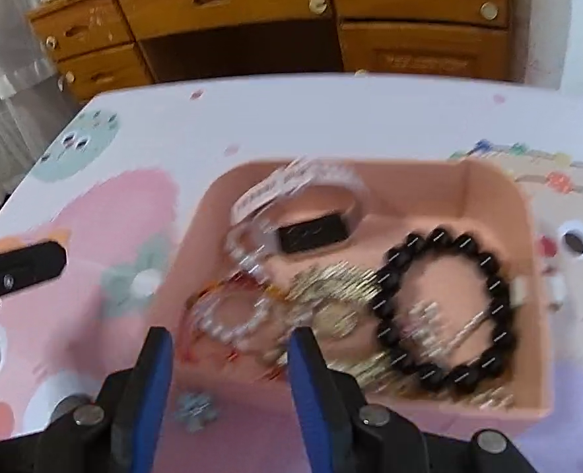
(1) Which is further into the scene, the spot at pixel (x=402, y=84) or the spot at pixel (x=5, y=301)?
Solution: The spot at pixel (x=402, y=84), by depth.
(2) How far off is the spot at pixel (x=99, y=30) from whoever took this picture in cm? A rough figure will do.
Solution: 85 cm from the camera.
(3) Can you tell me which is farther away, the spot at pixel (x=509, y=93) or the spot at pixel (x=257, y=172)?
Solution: Looks like the spot at pixel (x=509, y=93).
